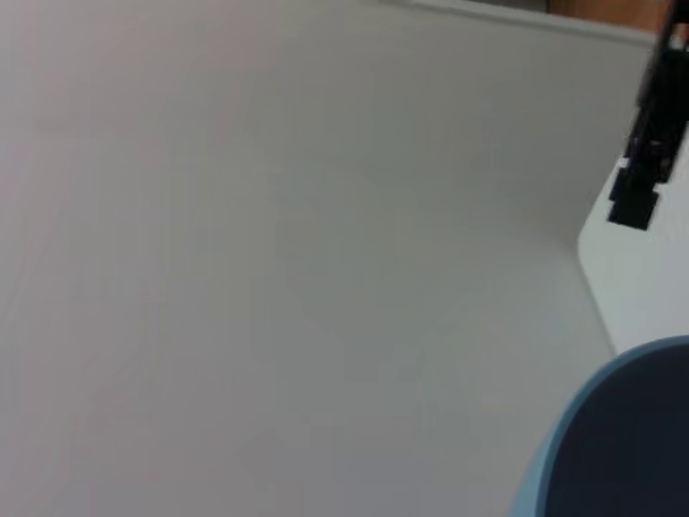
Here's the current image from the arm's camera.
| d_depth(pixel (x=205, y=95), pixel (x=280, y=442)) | 12 in. |
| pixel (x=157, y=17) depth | 35 in. |
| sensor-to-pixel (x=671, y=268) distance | 22 in. |
